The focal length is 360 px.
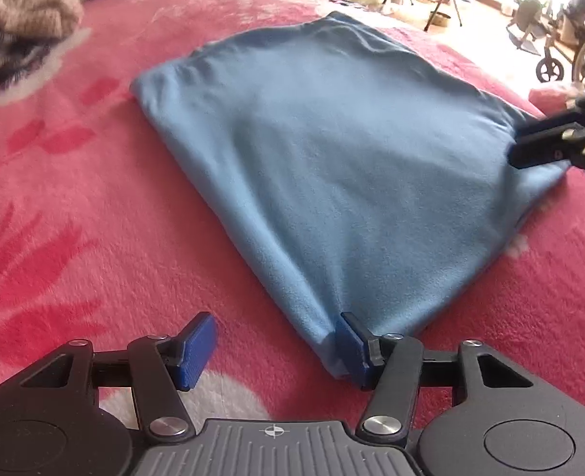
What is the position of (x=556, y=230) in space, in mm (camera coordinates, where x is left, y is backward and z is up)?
(-164, -178, 5)

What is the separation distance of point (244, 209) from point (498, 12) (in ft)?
8.528

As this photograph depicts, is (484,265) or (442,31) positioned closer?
(484,265)

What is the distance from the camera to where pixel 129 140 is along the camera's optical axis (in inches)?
9.07

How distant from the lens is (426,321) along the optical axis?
0.148 metres

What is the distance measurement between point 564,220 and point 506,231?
0.063 meters

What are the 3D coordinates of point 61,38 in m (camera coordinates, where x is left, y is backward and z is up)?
(0.324, -0.370, 0.284)

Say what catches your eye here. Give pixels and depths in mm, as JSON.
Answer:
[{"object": "folded blue cloth", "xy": [322, 170], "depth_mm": 193}, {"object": "pink blanket", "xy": [33, 218], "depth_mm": 187}]

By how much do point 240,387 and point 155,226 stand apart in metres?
0.099

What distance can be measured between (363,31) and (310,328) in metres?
0.268

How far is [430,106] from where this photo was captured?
22.8 centimetres

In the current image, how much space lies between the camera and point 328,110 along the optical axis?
0.222m

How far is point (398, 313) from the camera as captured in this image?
0.493 feet

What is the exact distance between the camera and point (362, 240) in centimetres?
17.1

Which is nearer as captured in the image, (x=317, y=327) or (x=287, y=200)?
(x=317, y=327)

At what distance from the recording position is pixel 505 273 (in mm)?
164

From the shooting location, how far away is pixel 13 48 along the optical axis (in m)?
0.309

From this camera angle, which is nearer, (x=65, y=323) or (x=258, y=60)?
(x=65, y=323)
